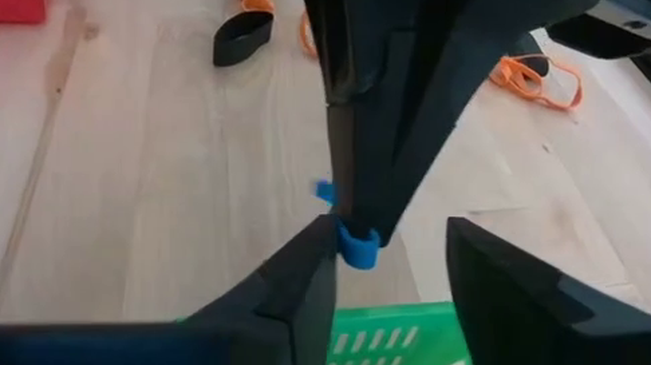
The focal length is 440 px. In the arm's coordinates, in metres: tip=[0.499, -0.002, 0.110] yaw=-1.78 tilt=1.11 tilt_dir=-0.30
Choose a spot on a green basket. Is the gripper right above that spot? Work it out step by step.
Green basket: pixel (397, 344)
Going straight down, the gripper lands at: (393, 232)
Error right in the picture ≈ 0.023 m
Error up in the picture ≈ 0.002 m
Picture right, in the arm's axes = (cos(yaw), sin(yaw)) = (cos(-1.78), sin(-1.78)) = (-0.208, -0.978)
Picture up, in the arm's axes = (-sin(yaw), cos(yaw)) = (0.978, -0.208)
Move = error right * picture right + error up * picture up = 0.023 * (-0.208, -0.978) + 0.002 * (0.978, -0.208) = (-0.003, -0.023) m
Target = tip + move = (0.499, -0.002) + (-0.003, -0.023) = (0.496, -0.025) m
Distance to move = sqrt((-0.003)^2 + (-0.023)^2) = 0.023 m
Lined up (within 0.02 m)? 0.023 >= 0.02, so no
